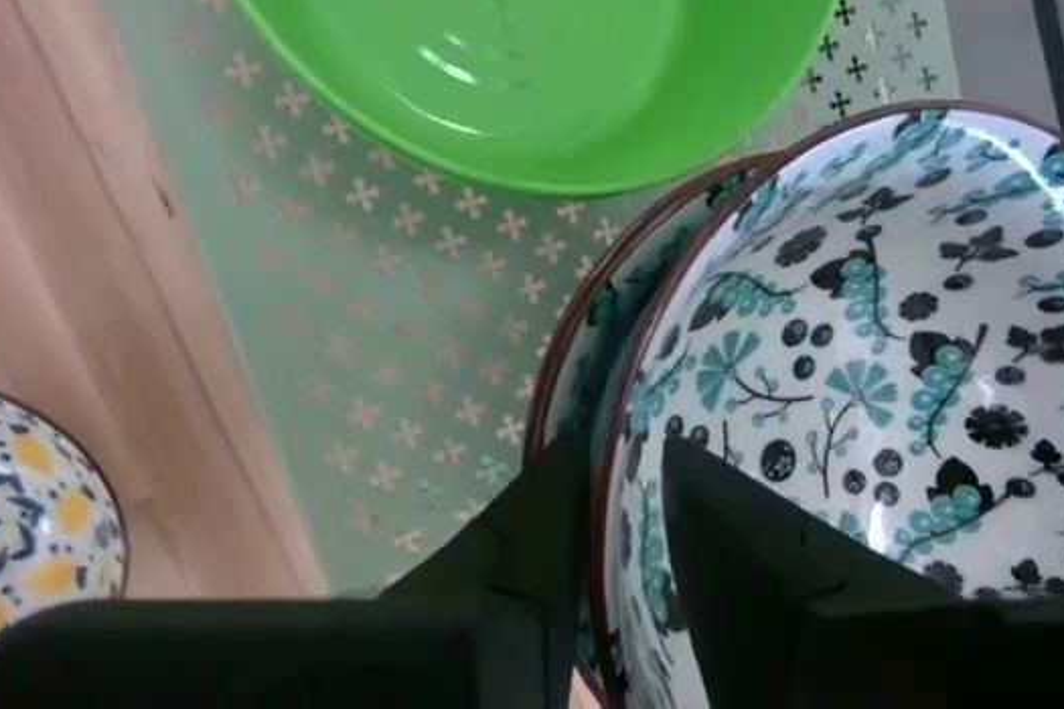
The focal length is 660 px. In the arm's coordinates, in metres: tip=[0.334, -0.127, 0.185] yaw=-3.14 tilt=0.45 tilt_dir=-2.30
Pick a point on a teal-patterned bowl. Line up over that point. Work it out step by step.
Teal-patterned bowl: pixel (923, 365)
Spot straight below the gripper: (528, 417)
Gap right in the image ≈ 0.081 m
Gap up in the image ≈ 0.014 m
Image right, in the arm's axes = (cos(yaw), sin(yaw)) = (cos(-3.14), sin(-3.14)) = (-1.000, -0.002)
Image up, in the arm's axes = (-sin(yaw), cos(yaw)) = (0.002, -1.000)
Move = gap right × image right + gap up × image up = 0.081 × (-1.000, -0.002) + 0.014 × (0.002, -1.000) = (-0.081, -0.014) m
New position = tip + move = (0.334, -0.127) + (-0.081, -0.014) = (0.253, -0.141) m
Distance to move = √((-0.081)² + (-0.014)²) = 0.082 m
Lined up already (within 0.02 m)? 0.082 ≥ 0.02, so no
